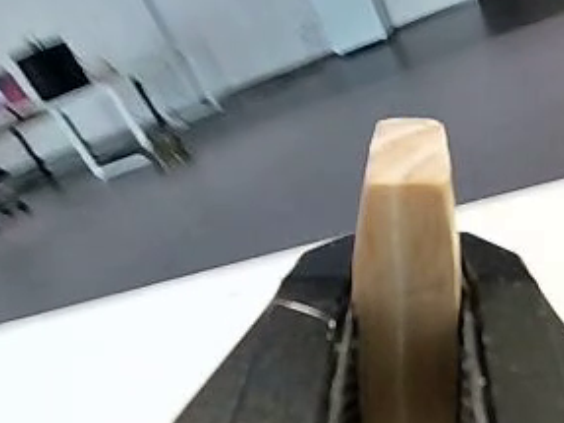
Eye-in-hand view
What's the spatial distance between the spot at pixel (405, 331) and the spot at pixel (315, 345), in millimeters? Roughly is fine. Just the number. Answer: 12
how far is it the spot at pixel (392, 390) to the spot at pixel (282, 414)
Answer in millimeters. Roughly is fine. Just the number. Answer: 19
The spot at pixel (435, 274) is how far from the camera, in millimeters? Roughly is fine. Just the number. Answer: 72
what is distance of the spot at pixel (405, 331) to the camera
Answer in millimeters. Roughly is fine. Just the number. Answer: 73
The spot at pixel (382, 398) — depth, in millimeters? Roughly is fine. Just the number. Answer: 76
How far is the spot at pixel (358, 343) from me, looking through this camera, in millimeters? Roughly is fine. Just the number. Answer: 75
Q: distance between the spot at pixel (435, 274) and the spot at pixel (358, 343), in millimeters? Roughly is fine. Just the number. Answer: 13
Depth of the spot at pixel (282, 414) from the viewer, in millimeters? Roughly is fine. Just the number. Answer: 62
